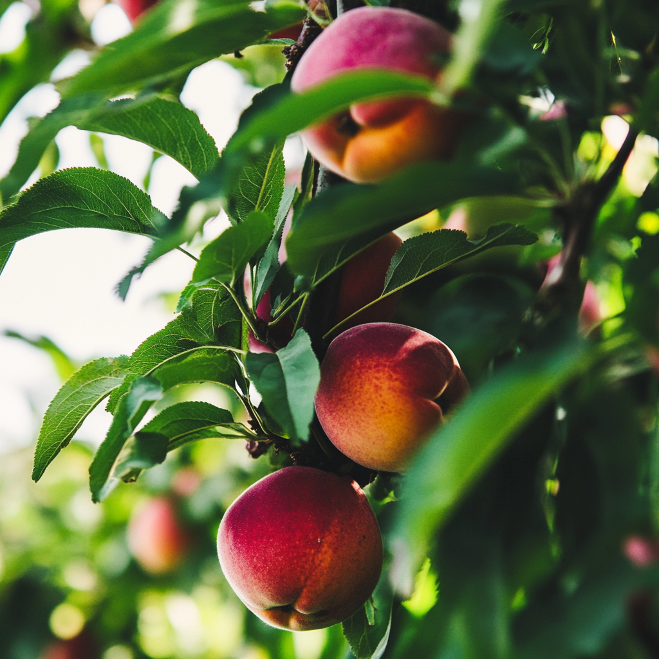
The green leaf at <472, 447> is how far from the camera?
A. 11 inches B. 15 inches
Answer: A.
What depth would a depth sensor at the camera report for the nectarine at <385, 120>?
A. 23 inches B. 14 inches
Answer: B.
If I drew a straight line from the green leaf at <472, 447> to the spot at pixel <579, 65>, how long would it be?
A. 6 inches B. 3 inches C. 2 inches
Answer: A.
